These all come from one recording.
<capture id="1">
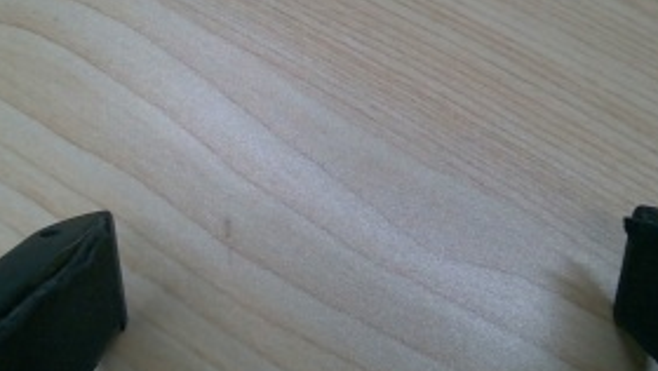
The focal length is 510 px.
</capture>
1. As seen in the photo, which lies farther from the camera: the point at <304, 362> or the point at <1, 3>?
point at <1, 3>
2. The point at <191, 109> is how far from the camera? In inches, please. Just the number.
4.7
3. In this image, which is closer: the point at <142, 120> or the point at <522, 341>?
point at <522, 341>
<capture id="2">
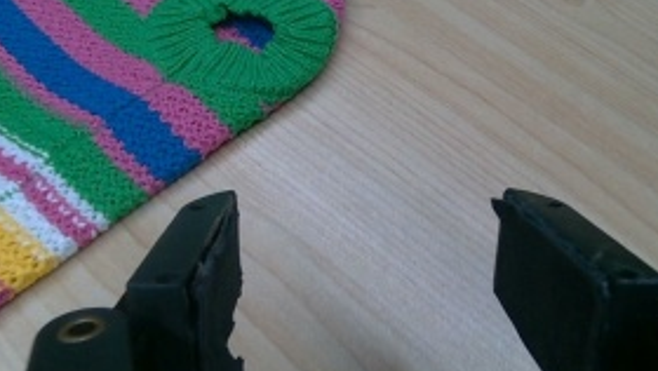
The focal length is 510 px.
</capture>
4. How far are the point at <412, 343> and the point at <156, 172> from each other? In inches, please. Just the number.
3.7
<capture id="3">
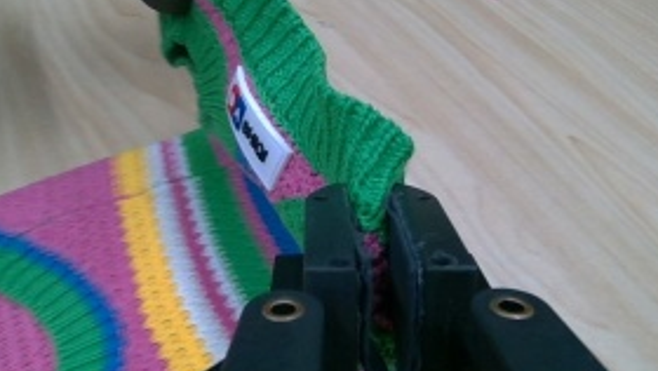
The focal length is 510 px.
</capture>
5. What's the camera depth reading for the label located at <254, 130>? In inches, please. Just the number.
5.5
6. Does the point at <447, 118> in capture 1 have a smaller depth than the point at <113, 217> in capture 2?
Yep
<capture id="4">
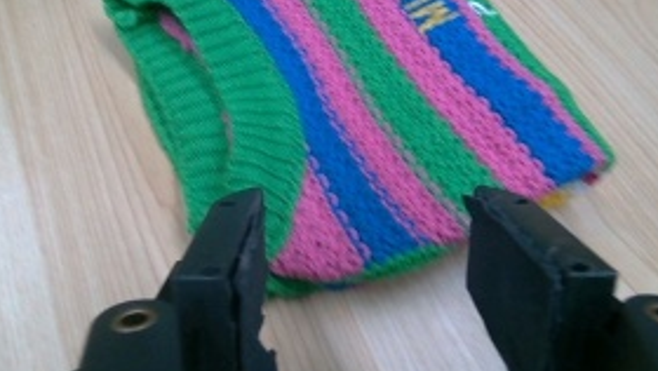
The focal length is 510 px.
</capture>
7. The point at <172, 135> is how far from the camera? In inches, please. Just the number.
6.7
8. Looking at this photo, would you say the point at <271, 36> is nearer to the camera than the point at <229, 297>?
Nope
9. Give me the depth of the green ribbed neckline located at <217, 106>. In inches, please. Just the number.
6.8
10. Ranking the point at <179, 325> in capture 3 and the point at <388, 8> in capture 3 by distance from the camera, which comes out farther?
point at <388, 8> in capture 3
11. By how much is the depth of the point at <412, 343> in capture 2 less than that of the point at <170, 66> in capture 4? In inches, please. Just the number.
1.4
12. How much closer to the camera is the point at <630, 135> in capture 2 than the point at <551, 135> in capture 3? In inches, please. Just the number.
2.9
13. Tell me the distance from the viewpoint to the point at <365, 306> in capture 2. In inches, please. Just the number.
5.8
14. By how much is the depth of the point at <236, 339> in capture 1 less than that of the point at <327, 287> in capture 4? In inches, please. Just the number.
2.2
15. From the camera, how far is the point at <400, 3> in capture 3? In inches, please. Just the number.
13.1
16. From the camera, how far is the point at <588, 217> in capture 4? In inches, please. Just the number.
7.1
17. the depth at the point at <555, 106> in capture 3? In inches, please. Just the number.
10.6
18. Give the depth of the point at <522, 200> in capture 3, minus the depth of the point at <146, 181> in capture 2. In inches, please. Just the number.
2.7
